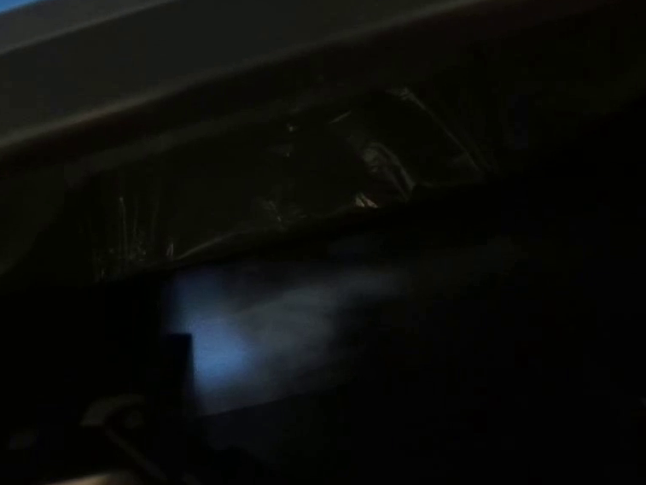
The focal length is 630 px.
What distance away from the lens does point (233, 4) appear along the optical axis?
12.0 cm

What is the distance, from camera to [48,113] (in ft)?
0.392

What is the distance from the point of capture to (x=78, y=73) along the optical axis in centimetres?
12.0

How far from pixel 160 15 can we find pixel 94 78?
18 mm

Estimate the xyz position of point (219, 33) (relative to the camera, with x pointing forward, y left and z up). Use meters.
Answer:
(0.120, 0.020, 0.040)

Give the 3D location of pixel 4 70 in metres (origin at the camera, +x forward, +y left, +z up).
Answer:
(0.120, 0.063, 0.034)

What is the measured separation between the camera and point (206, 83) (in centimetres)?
12.0

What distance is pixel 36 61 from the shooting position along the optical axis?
0.393 ft

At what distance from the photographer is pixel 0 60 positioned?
0.120 m

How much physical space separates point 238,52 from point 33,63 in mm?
41

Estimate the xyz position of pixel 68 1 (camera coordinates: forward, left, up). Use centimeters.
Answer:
(12.1, 5.0, 4.8)

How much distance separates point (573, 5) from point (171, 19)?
0.247 feet

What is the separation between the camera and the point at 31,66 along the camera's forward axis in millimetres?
120

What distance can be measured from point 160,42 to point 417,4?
0.159 feet

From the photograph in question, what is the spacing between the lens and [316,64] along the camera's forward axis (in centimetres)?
12.2

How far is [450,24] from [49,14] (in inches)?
3.05

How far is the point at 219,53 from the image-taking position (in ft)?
0.392
